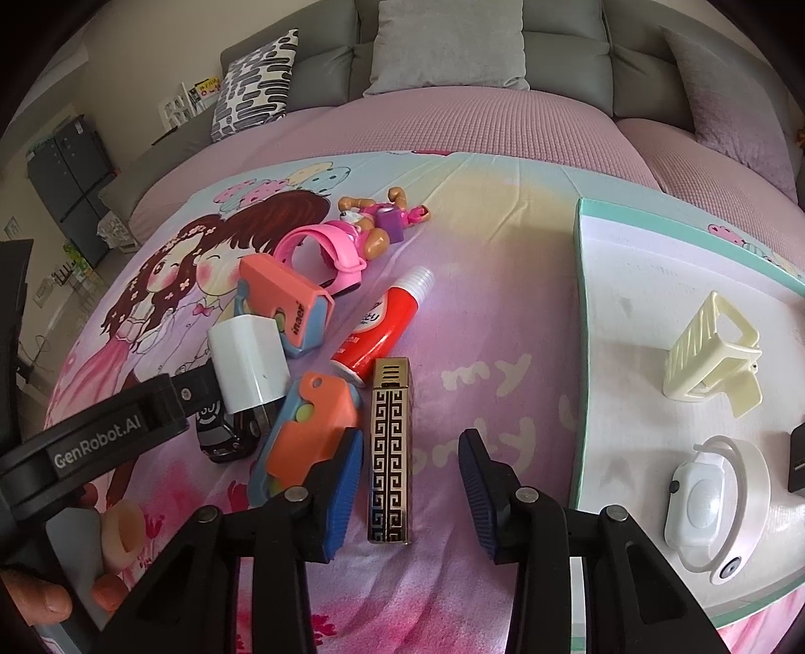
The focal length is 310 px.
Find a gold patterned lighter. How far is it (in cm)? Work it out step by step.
Position in the image: (390, 441)
Endpoints: (369, 450), (410, 450)
Span in the image = 410 - 369 = 41 px
Physical span ≈ 1.6 cm
Depth = focal length * physical span / span in the image = 310 * 1.6 / 41 = 12.1 cm
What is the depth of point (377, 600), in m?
0.096
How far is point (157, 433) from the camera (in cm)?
8.4
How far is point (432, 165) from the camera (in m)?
0.262
